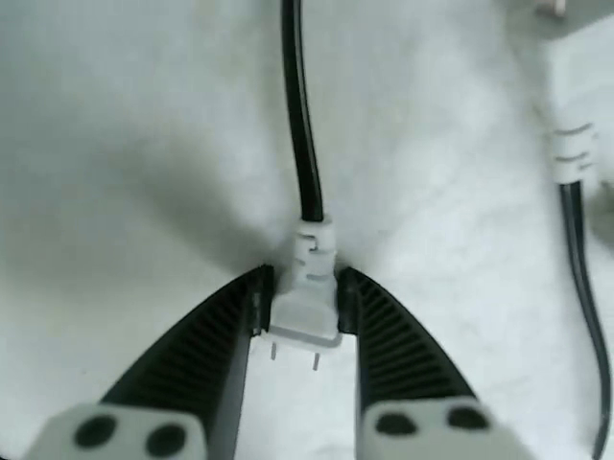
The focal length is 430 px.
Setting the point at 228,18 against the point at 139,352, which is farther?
the point at 139,352

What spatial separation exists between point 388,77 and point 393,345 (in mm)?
60

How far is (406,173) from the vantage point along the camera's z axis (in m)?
0.108

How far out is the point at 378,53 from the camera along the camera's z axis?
9.2cm

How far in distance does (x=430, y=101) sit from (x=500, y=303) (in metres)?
0.068

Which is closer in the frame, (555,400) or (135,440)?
(135,440)

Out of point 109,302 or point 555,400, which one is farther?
point 555,400

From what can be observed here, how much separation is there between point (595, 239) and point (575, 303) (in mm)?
24

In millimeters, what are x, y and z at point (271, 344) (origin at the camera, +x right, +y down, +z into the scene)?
(-15, 37, 141)

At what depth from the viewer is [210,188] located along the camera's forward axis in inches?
4.34

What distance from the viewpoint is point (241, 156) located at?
0.105 m

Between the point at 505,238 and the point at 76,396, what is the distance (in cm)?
15.6

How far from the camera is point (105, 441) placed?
0.068 metres

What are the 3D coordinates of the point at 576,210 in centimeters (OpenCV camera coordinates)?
(6.7, -0.5, 11.2)

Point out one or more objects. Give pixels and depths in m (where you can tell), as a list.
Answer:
- small white two-prong plug (308,311): 0.123 m
- white table (116,124): 0.101 m
- thin black cord (300,124)

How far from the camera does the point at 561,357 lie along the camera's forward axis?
144mm

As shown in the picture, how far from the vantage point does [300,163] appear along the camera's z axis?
10.2 centimetres

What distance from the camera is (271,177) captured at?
0.356ft
